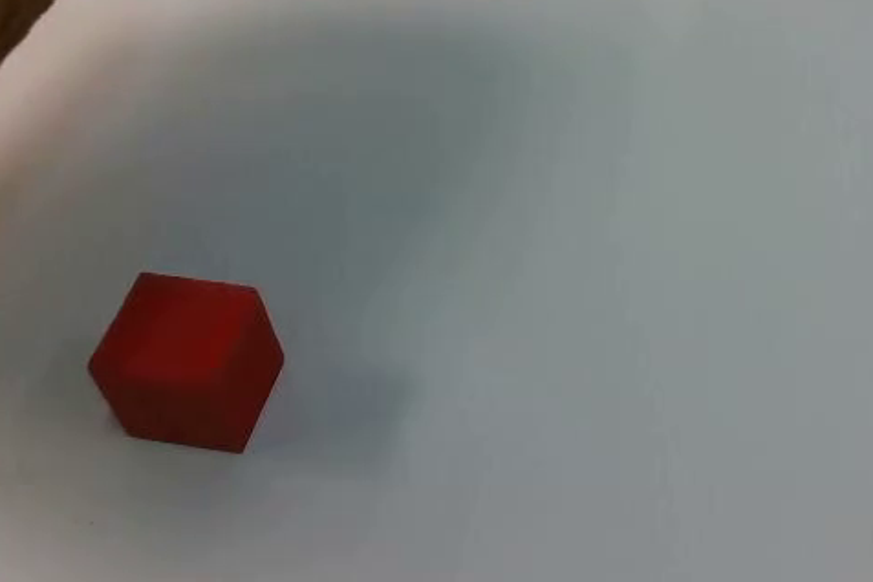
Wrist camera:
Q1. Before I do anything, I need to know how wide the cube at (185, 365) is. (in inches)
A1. 2.8in.

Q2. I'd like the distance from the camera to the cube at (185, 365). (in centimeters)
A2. 41.9cm.

